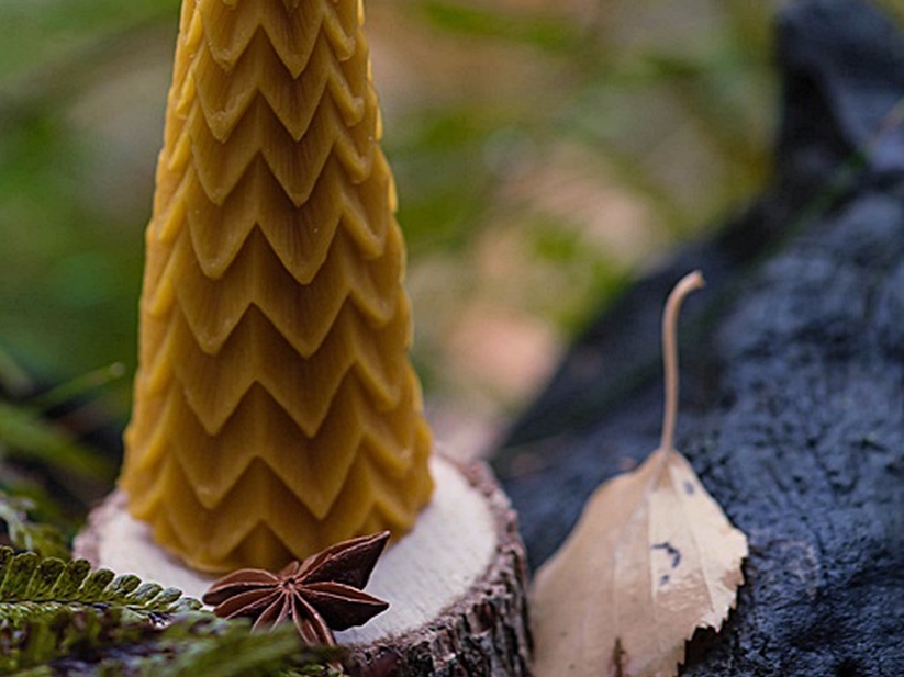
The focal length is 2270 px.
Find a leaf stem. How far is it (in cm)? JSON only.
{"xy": [673, 352], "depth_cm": 35.9}
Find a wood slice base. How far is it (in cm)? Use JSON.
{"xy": [422, 623], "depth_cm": 32.1}
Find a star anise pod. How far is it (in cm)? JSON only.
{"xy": [308, 591], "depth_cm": 31.4}
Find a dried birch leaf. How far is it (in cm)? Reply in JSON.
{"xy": [624, 591], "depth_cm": 34.0}
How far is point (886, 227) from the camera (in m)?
0.422
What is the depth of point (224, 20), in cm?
31.8
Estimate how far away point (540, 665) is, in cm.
34.5
